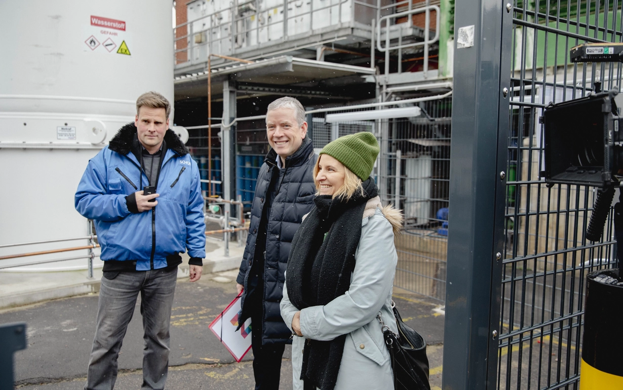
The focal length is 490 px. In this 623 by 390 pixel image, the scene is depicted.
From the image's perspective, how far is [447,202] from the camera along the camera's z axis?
6.27m

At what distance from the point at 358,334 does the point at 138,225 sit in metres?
1.64

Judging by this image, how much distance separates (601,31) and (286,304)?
2.24 m

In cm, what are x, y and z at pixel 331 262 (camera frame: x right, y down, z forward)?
(9, 30, 214)

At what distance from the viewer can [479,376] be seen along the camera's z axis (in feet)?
6.80

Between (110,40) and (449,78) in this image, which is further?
(449,78)

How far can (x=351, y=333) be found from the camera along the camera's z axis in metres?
2.14

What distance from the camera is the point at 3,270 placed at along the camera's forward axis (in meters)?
6.29

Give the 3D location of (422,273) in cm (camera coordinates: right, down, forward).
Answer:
(150, 106, 660)

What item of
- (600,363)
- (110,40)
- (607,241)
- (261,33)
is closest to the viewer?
(600,363)

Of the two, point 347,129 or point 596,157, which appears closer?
point 596,157

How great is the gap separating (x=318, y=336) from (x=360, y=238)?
0.46m

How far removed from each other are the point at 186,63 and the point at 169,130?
12416 mm

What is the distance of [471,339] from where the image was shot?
2.01 meters

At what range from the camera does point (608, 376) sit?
1.74 metres

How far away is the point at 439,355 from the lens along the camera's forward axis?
4.45 metres

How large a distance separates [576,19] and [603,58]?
58cm

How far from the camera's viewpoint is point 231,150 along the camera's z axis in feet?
32.4

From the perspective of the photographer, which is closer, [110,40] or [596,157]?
[596,157]

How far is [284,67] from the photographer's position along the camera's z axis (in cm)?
834

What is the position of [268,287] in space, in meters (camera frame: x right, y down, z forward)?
(-0.26, 0.56, 2.94)

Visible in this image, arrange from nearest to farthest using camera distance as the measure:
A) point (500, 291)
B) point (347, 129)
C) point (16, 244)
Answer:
point (500, 291), point (16, 244), point (347, 129)

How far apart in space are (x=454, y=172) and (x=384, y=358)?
2.79 ft
